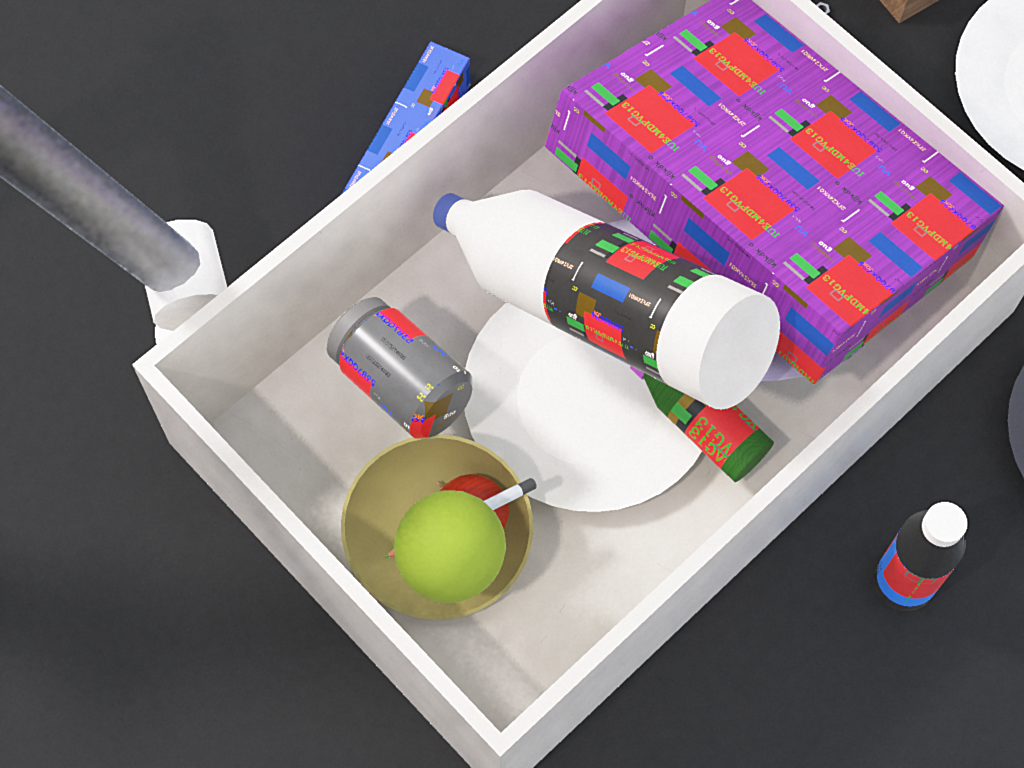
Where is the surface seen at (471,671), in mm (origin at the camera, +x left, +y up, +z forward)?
(32, -227, 1499)

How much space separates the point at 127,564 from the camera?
153.4 centimetres

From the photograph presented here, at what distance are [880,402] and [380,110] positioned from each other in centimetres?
54.1

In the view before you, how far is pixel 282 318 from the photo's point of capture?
1.528m

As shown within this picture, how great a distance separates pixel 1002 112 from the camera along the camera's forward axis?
1.684 m

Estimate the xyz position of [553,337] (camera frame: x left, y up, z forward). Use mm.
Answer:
(-35, 39, 1602)

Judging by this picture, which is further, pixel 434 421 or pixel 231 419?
pixel 231 419

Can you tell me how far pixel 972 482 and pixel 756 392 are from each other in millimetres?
191

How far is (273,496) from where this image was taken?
1377mm

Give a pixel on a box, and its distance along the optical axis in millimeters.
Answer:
[772,176], 1465 millimeters

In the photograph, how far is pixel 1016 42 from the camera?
171.4cm

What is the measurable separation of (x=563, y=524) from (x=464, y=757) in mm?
207

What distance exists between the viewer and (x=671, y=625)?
1.468 meters

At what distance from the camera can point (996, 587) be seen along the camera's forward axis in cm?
153.0

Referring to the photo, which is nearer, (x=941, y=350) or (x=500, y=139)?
(x=941, y=350)

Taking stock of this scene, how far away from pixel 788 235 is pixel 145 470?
557mm

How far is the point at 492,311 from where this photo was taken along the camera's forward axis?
1.615m
